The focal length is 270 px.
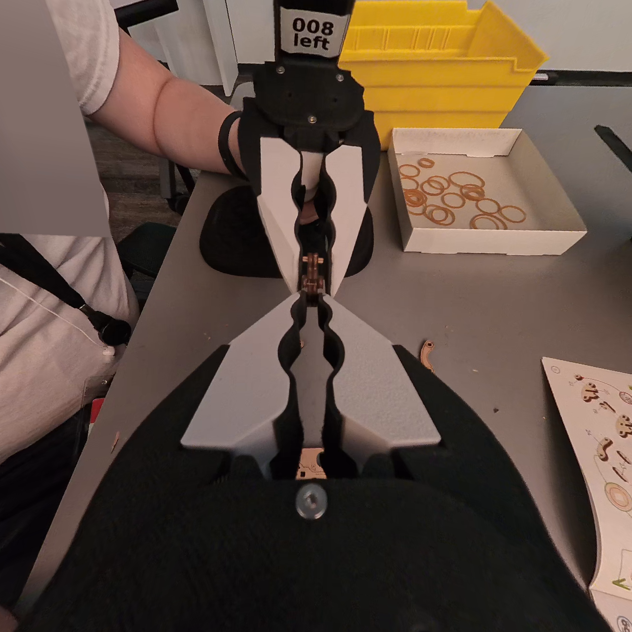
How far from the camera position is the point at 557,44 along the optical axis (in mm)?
1966

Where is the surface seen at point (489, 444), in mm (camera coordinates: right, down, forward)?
(42, 31, 64)

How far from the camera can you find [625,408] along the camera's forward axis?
20.2 centimetres

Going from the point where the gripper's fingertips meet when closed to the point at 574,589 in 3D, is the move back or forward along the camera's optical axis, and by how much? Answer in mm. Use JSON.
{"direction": "back", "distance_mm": 110}

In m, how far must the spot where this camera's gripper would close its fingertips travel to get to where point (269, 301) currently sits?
0.113

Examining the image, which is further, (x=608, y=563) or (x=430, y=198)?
(x=430, y=198)

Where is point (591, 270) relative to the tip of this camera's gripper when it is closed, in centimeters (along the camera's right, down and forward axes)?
(28.6, -3.4, 12.0)

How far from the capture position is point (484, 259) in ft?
0.922

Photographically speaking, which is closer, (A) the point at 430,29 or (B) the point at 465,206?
(B) the point at 465,206

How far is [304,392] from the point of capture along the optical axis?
8.46 inches

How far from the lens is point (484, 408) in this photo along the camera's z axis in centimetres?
20.8

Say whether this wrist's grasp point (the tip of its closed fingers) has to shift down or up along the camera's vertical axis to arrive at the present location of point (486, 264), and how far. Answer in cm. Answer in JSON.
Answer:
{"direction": "up", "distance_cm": 4.0}

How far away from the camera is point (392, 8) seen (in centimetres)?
38.3

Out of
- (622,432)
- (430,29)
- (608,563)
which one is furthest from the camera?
(430,29)

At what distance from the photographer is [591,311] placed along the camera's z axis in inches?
9.82

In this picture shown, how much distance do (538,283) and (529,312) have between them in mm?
39

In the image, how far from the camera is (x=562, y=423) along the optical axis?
0.664ft

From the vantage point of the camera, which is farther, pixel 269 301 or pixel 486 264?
pixel 486 264

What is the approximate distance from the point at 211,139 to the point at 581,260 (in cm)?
43.3

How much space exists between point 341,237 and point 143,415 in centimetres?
20.1

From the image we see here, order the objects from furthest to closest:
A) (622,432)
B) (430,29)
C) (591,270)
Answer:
(430,29) → (591,270) → (622,432)

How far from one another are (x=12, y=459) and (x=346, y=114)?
1.503ft

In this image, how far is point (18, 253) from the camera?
0.221m

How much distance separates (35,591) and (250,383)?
0.721 ft

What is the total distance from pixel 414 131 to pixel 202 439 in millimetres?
419

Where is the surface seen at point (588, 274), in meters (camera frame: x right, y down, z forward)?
(0.278, -0.042, 0.271)

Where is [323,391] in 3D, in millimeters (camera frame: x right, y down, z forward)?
(6, 61, 215)
